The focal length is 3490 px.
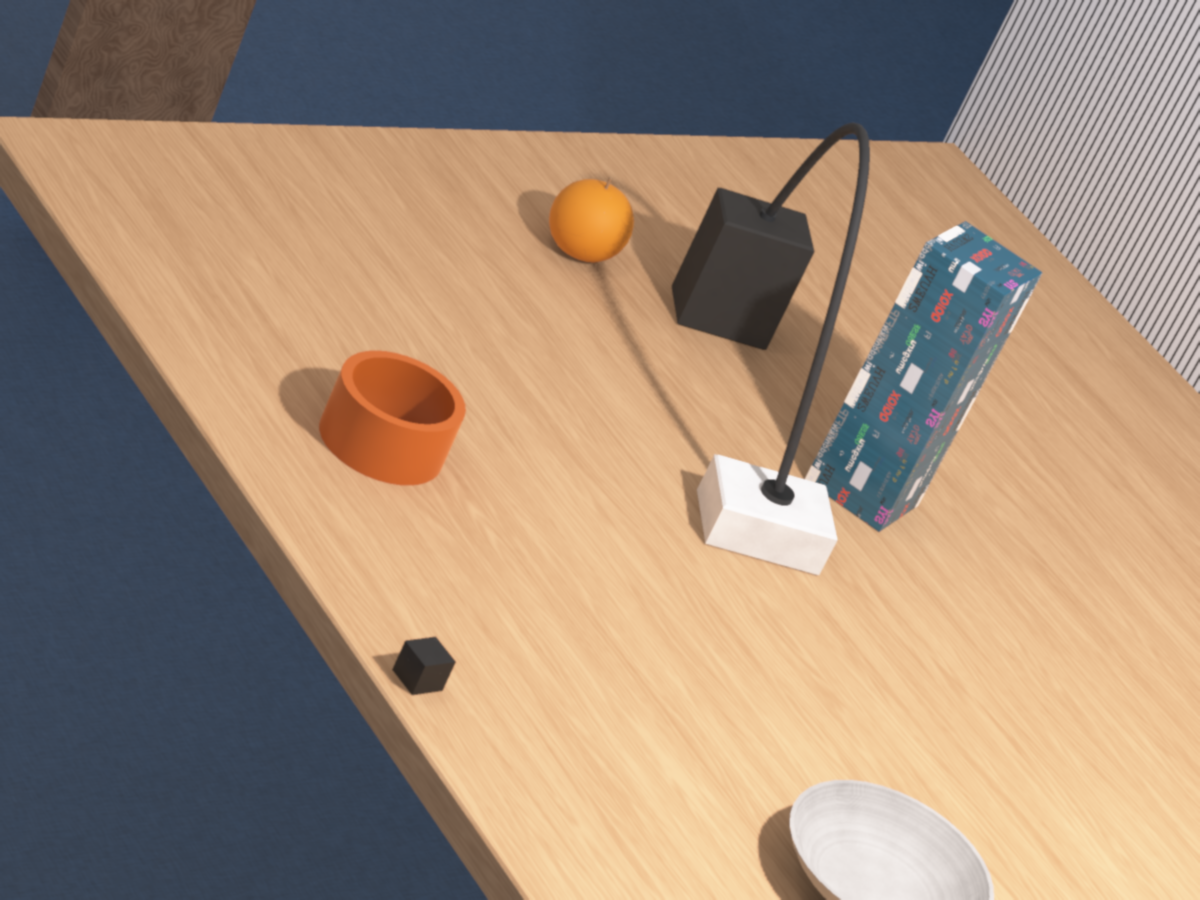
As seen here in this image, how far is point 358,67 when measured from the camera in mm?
4825

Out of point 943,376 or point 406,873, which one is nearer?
point 943,376

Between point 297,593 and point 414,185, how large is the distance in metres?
0.57

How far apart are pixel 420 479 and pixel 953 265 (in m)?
0.42

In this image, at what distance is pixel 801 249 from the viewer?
2.72 metres

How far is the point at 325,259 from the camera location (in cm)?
262.8

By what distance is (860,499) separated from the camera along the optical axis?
8.569ft

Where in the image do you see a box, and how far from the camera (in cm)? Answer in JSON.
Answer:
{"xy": [923, 374], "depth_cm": 255.3}

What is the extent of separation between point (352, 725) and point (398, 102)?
1.39 meters

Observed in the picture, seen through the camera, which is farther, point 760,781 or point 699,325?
point 699,325

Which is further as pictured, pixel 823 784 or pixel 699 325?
pixel 699 325

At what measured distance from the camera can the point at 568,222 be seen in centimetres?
274.2

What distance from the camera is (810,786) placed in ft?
7.59

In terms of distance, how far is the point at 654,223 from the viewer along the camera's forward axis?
113.23 inches

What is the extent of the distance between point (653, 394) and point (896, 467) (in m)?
0.20

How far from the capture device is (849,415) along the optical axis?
8.516 ft

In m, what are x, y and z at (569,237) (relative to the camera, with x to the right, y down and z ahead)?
(-0.024, -0.167, 2.745)

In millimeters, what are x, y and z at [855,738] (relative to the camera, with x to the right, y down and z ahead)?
(175, 197, 2381)
